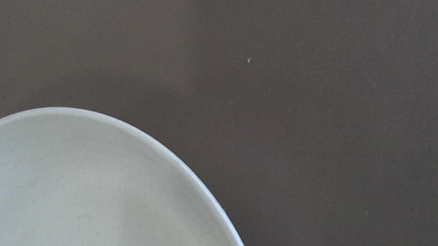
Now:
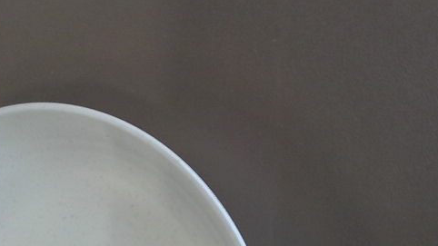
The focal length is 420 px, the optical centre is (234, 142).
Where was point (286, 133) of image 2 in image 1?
[241, 180]
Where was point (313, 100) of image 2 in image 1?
[262, 153]
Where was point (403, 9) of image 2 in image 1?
[331, 81]
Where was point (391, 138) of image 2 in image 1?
[322, 186]
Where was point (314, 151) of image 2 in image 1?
[263, 195]
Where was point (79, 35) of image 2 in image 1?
[73, 93]
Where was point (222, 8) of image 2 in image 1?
[188, 74]
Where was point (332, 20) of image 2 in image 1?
[275, 88]
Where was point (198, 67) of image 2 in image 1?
[170, 123]
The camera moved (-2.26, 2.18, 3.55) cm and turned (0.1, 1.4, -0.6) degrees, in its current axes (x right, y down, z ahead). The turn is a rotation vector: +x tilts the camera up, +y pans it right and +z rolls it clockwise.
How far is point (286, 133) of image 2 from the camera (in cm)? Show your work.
Match in image 1: (241, 180)
Lens distortion: small
With the camera's turn undone = (241, 180) rotated by (-0.1, -1.4, 0.6) degrees = (230, 181)
Disparity in x = 230 - 286 = -56 px
Pixels from centre = 230 - 234 = -4 px
Depth = (focal length * move right - pixels from centre * move ahead) / disparity = (420 * (-2.26) - (-4) * 3.55) / (-56) = (-949.2 - (-14.2)) / (-56) = -935 / (-56) = 16.7 cm
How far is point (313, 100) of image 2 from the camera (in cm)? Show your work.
Match in image 1: (262, 153)
Lens distortion: small
With the camera's turn undone = (262, 153) rotated by (-0.1, -1.4, 0.6) degrees = (252, 154)
Disparity in x = 252 - 313 = -61 px
Pixels from centre = 252 - 234 = 18 px
Depth = (focal length * move right - pixels from centre * move ahead) / disparity = (420 * (-2.26) - 18 * 3.55) / (-61) = (-949.2 - 63.9) / (-61) = -1013.1 / (-61) = 16.6 cm
